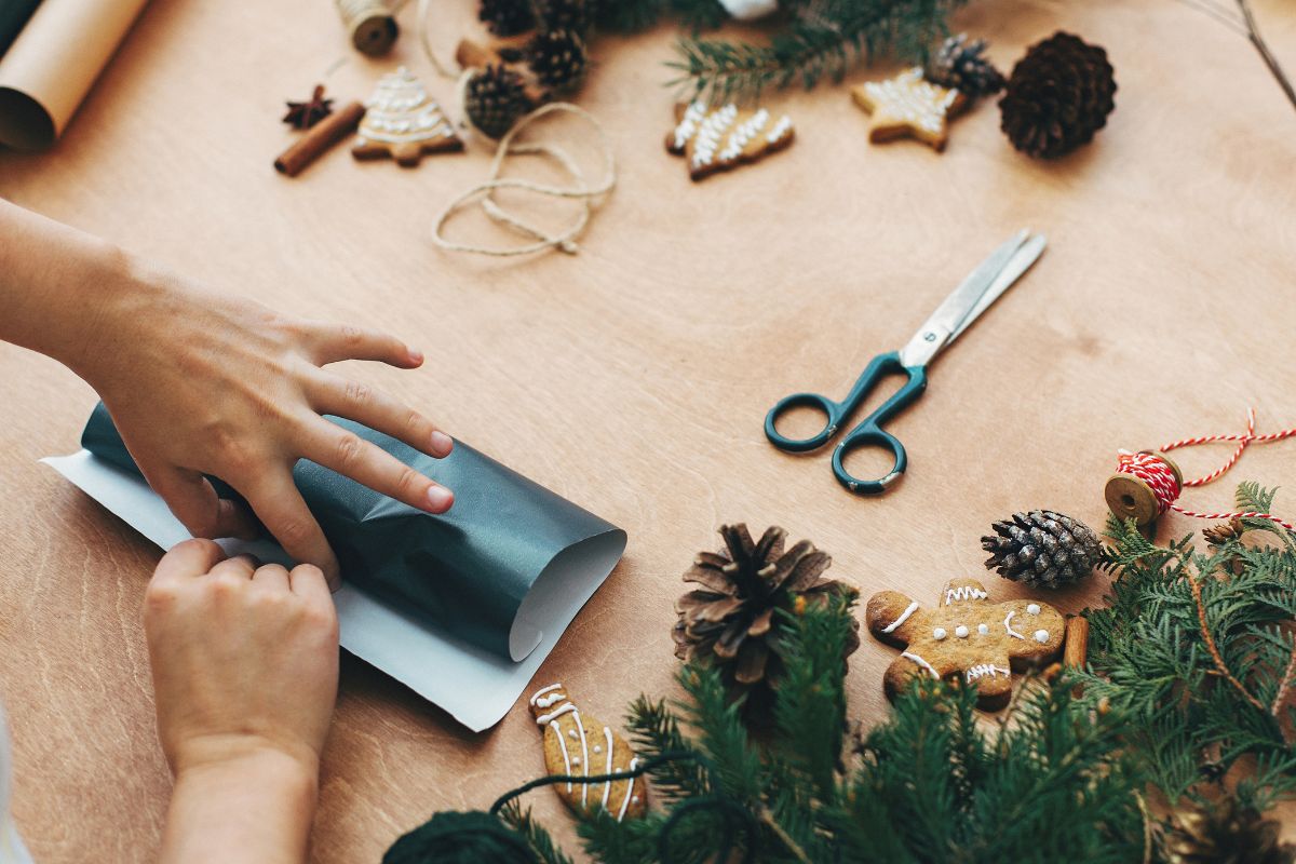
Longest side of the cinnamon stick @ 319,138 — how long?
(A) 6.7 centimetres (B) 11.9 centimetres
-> (A) 6.7 centimetres
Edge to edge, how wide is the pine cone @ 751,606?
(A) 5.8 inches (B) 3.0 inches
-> (B) 3.0 inches
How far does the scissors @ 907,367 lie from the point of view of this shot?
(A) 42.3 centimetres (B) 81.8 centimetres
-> (B) 81.8 centimetres
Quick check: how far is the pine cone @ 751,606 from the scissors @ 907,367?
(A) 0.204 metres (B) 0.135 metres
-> (A) 0.204 metres
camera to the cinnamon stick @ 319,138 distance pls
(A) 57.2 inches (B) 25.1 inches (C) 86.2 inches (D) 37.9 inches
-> (D) 37.9 inches
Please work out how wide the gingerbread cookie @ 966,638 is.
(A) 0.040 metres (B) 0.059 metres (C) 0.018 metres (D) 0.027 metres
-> (B) 0.059 metres
